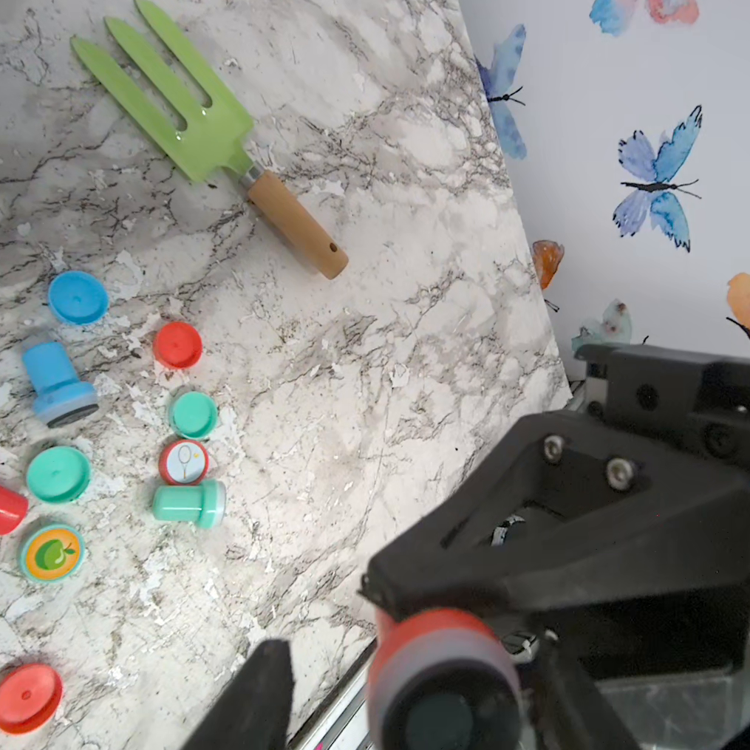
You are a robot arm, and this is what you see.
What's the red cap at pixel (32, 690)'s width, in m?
0.027
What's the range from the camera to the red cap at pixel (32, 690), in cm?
23.3
